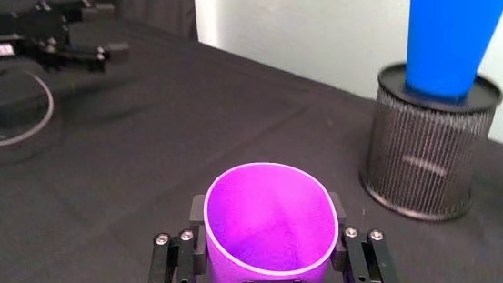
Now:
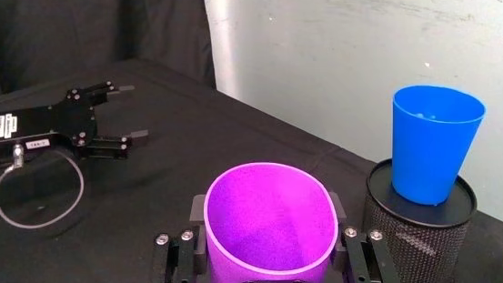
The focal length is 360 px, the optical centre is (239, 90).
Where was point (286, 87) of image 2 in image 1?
[273, 54]
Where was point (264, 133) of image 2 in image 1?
[254, 76]
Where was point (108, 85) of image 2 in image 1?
[84, 2]
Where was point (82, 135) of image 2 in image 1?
[51, 41]
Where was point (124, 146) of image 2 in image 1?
[100, 57]
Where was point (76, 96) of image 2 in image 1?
[46, 7]
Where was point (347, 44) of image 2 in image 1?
[338, 2]
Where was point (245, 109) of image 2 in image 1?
[232, 57]
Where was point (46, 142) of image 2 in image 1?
[9, 49]
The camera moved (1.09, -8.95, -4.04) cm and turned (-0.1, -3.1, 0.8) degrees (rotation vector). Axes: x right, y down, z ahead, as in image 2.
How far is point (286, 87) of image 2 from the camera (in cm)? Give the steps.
Match in image 1: (273, 54)
Lens distortion: small
Without the rotation = (273, 54) rotated by (0.1, 3.1, -0.8) degrees = (292, 53)
Parallax in y = 53 − 87 = -34 px
Pixels from centre = 53 − 90 = -37 px
Depth = (focal length × move down − pixels from centre × move ahead) / parallax = (360 × (-8.95) − (-37) × (-4.04)) / (-34) = (-3222 − 149.48) / (-34) = -3371.48 / (-34) = 99.2 cm
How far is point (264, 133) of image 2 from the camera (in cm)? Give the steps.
Match in image 1: (254, 76)
Lens distortion: small
Without the rotation = (254, 76) rotated by (0.1, 3.1, -0.8) degrees = (273, 75)
Parallax in y = 75 − 133 = -58 px
Pixels from centre = 75 − 90 = -15 px
Depth = (focal length × move down − pixels from centre × move ahead) / parallax = (360 × (-8.95) − (-15) × (-4.04)) / (-58) = (-3222 − 60.6) / (-58) = -3282.6 / (-58) = 56.6 cm
